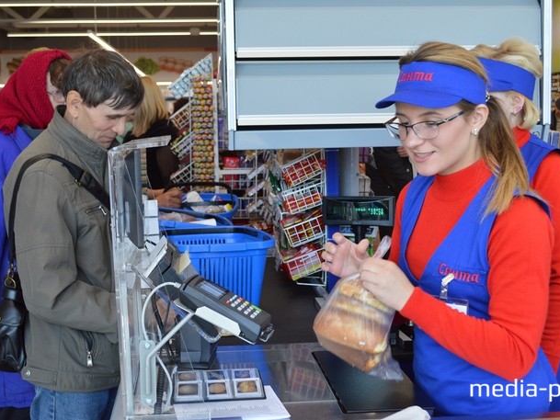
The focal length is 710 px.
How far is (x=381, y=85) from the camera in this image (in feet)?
8.30

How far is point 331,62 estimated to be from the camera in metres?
2.50

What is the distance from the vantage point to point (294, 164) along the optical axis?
297 cm

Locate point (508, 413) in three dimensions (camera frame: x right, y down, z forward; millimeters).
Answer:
(472, 419, 1459)

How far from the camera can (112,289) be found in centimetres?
194

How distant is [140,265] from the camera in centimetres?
141

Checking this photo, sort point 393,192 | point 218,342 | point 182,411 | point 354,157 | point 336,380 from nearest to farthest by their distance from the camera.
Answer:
point 182,411 → point 336,380 → point 218,342 → point 354,157 → point 393,192

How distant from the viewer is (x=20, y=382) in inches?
89.0

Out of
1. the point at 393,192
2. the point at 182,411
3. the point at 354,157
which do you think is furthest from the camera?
the point at 393,192

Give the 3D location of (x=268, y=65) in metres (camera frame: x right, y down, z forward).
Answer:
(-0.04, -0.50, 2.46)

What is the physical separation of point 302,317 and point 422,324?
3.93 ft

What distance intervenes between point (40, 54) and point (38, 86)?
0.12 m

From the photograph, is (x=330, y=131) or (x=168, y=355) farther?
(x=330, y=131)

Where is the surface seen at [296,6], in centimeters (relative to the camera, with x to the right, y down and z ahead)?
(6, -70, 245)

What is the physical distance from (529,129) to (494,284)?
32.8 inches

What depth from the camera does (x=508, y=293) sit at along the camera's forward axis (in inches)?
53.8

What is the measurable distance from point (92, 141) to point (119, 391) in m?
0.69

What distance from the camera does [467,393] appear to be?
1493 millimetres

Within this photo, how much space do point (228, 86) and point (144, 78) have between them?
2.44 m

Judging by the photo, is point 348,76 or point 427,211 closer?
point 427,211

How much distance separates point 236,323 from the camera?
4.55 ft

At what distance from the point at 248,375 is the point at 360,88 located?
1262 mm

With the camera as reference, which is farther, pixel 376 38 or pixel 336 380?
pixel 376 38
